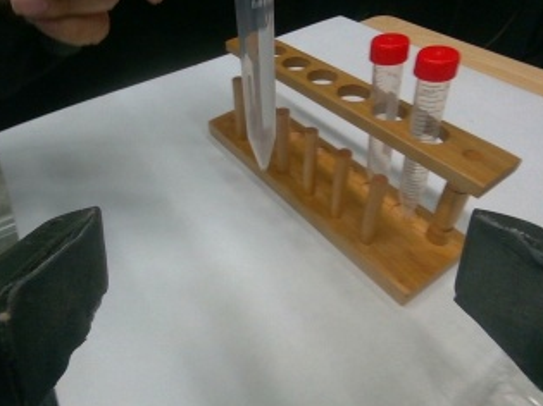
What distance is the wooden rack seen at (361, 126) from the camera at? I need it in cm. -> It's 24.5 cm away.
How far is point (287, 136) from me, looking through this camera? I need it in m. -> Approximately 0.284 m.
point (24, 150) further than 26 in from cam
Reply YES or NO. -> NO
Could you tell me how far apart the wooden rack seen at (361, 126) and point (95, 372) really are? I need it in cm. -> Roughly 22.2 cm in a straight line.
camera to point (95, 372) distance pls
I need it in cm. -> 21.3 cm from the camera.
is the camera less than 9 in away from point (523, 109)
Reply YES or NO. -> NO
